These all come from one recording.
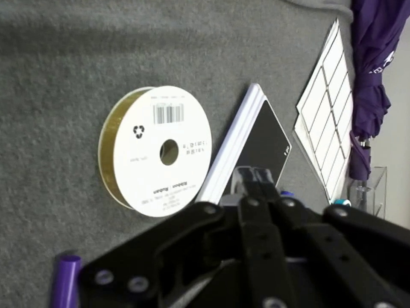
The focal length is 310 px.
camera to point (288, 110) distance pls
44.8 cm.
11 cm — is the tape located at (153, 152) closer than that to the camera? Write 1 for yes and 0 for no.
0
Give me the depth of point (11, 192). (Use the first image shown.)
17.7 cm.
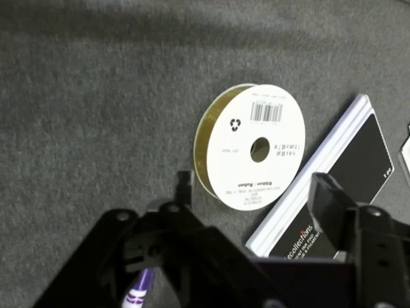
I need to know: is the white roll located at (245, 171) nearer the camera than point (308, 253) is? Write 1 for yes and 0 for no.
1
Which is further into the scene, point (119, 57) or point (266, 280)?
Point (119, 57).
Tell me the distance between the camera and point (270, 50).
26.0 cm.
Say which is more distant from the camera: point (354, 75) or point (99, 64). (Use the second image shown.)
Point (354, 75).
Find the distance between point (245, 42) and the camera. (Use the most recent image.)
24.4 cm.
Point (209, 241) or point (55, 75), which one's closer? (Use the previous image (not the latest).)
Point (209, 241).
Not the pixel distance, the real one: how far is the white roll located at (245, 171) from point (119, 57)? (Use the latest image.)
12.4 cm.
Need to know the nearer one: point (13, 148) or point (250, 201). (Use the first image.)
Point (250, 201).
